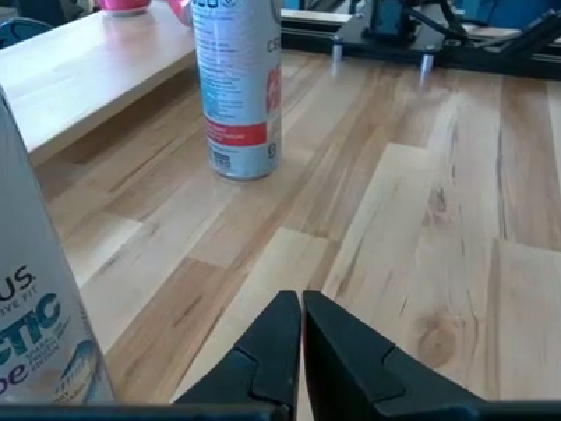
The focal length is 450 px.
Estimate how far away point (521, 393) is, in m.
0.207
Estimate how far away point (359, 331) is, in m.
0.082
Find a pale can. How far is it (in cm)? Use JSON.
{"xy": [235, 2], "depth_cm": 26.7}
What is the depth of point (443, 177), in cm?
34.7
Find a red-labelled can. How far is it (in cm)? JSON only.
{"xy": [116, 4], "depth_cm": 54.8}
